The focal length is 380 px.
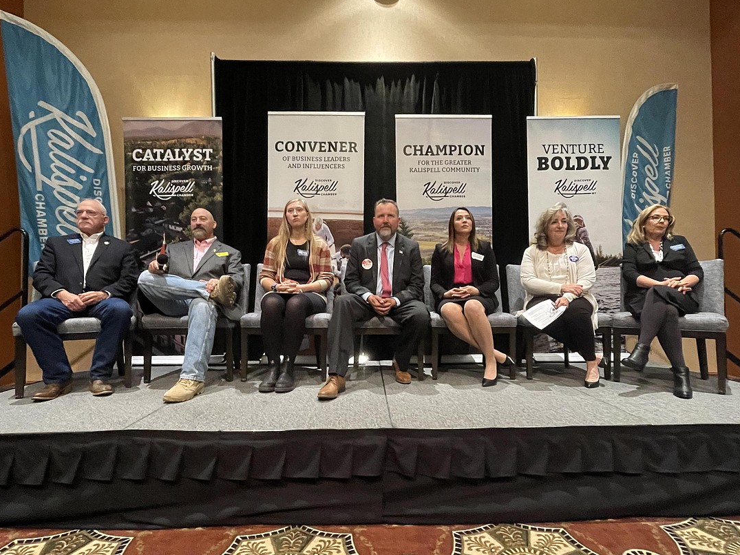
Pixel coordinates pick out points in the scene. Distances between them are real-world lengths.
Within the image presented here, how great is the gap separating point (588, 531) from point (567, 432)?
354 millimetres

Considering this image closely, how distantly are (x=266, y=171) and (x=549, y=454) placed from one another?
10.2ft

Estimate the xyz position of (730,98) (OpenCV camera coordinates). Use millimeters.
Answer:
(3349, -1661, 3533)

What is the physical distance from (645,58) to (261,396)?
4.64m

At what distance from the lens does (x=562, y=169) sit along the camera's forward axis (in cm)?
337

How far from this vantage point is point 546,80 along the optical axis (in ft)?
12.2

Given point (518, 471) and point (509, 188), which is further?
point (509, 188)

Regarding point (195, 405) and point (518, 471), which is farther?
point (195, 405)

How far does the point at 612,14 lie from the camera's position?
3748 millimetres

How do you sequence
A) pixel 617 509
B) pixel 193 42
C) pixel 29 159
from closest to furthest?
pixel 617 509 → pixel 29 159 → pixel 193 42

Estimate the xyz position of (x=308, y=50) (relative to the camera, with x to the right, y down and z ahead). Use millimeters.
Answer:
(-592, -2172, 3709)

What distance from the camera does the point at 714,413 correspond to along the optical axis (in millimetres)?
1785

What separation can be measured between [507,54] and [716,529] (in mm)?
3870

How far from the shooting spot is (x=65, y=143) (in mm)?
3196

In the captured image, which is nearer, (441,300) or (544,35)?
(441,300)

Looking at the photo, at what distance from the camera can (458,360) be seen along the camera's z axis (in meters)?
3.22

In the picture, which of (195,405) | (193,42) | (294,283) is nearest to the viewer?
(195,405)

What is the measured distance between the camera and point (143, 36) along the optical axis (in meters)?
3.66

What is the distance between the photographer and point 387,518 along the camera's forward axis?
59.7 inches

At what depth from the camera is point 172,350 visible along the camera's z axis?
130 inches

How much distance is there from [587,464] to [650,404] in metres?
0.67

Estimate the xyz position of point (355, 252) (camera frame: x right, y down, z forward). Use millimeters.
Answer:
(-99, -173, 2663)

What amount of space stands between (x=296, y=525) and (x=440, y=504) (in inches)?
23.0
